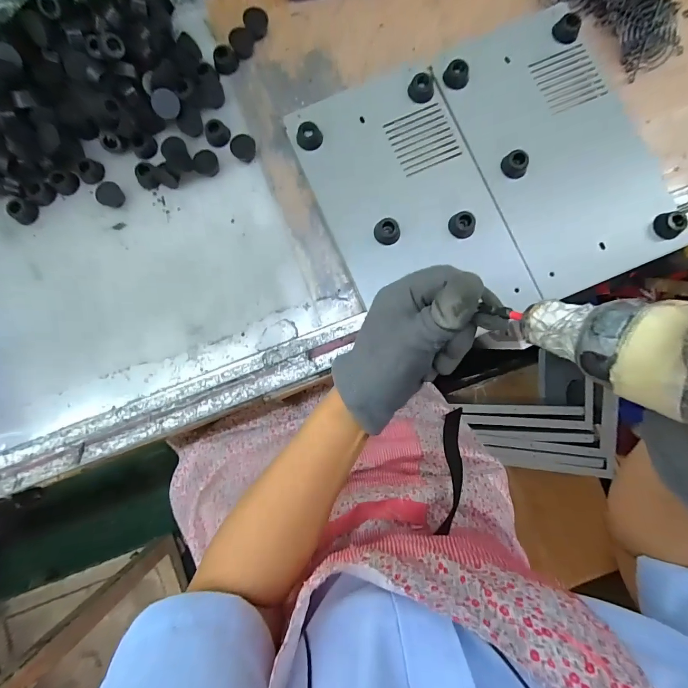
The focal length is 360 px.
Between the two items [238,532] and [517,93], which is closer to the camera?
[238,532]

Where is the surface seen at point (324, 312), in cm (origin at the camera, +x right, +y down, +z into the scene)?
(-2.0, -3.2, 35.3)

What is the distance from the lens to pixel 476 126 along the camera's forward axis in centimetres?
34.6

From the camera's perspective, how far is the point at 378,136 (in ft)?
1.137

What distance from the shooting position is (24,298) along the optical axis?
1.163 ft

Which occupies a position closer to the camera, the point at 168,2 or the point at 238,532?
the point at 238,532

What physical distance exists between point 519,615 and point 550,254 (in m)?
0.293

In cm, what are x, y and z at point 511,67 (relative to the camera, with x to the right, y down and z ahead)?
(16.5, -27.1, 35.0)

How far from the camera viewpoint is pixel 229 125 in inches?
14.28

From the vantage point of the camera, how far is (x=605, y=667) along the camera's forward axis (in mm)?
161

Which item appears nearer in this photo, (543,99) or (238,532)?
(238,532)

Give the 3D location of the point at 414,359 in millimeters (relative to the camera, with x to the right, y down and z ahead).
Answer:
(46, 10, 231)

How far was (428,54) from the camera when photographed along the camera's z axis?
14.34 inches

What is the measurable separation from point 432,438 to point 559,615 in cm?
23.1

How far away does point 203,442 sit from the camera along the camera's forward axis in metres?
0.453

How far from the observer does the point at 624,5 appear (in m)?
0.347

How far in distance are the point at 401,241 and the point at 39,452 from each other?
0.407 m

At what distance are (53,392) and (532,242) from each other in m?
0.491

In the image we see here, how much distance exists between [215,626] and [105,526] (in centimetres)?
115.3

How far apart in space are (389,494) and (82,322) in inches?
13.92

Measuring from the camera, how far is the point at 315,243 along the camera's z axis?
35.8 cm
